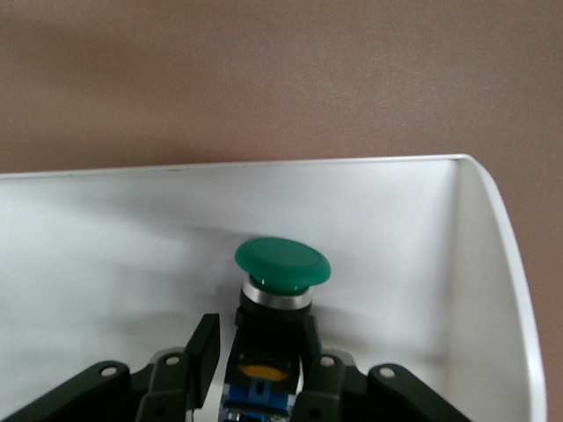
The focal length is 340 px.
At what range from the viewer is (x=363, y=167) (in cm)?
14.5

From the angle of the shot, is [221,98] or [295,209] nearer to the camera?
[295,209]

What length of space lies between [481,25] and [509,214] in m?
0.122

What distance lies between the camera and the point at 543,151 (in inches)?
8.63

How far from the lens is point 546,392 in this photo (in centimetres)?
25.7

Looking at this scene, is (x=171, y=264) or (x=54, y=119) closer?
(x=171, y=264)

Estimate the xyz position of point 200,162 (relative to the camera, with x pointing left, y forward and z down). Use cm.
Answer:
(5.5, 22.5, -3.3)

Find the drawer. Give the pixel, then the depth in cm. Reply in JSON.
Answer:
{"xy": [493, 265], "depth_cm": 13.8}

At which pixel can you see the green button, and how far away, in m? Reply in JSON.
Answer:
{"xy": [281, 265], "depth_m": 0.138}

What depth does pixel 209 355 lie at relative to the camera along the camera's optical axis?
14.2 centimetres

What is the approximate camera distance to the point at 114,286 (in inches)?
6.44

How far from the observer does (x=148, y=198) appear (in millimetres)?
152

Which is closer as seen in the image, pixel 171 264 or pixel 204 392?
pixel 204 392

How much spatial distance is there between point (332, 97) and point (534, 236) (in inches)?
6.65

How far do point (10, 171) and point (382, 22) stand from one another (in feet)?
0.857

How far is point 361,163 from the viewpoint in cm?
14.6

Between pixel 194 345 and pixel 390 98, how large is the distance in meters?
0.180

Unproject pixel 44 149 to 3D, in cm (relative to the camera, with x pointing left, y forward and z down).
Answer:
(15.9, 22.5, -4.2)

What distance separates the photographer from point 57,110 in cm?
21.9
